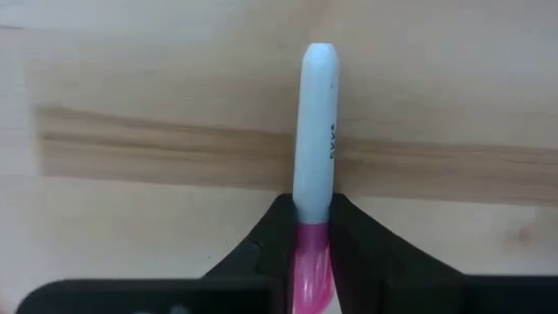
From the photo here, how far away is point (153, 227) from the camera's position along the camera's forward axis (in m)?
0.11

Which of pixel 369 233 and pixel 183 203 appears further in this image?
pixel 183 203

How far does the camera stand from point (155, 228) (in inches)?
4.49

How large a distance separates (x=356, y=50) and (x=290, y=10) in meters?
0.02

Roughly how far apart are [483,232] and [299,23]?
9.5cm

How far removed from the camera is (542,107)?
0.10 meters

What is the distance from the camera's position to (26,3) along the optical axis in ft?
0.30

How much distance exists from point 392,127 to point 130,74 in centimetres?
8.1

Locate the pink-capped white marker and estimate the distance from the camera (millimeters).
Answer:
[315,137], 94 millimeters

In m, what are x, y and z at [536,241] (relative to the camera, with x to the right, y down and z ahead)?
(0.092, 0.030, 0.120)

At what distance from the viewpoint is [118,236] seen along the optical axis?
4.51 inches

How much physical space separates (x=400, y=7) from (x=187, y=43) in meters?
0.06

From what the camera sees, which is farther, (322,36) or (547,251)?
(547,251)

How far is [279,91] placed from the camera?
0.10 meters

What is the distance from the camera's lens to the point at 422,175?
11.0 centimetres

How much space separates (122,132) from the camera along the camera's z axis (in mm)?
103

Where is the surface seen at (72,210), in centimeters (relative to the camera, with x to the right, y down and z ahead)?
(-6.9, 1.8, 11.1)
